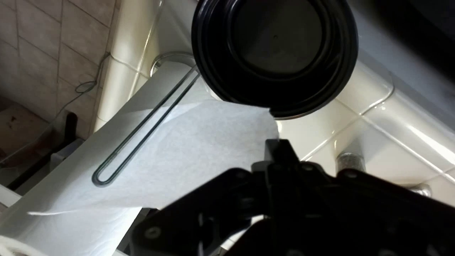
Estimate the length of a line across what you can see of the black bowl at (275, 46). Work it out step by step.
Actual size ≈ 17.9 cm
Opposite edges: (195, 59), (356, 59)
Apparent size = 356 - 195 = 161 px
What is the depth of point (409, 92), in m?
0.336
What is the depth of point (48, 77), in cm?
191.4
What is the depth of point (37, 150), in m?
2.096
